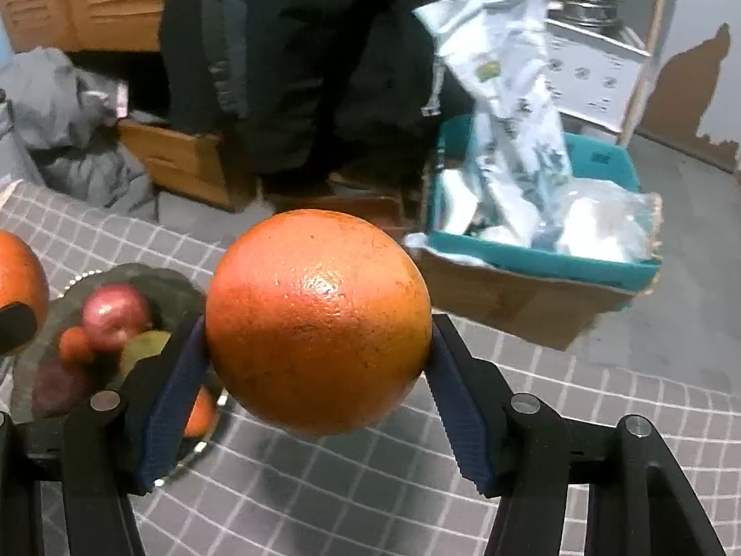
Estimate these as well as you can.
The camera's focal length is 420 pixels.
Question: Could a parallel gripper set to 10 cm close around the large round orange near x=319, y=323? Answer yes or no.
Answer: Yes.

Question: camera to the grey cloth near x=62, y=114 distance pls
I need it in cm. Reply in plain English.
Answer: Roughly 74.2 cm from the viewpoint.

Question: Which is nearer in depth, the red apple near x=115, y=311 or the large round orange near x=319, y=323? Reply in plain English.
Answer: The large round orange is closer to the camera.

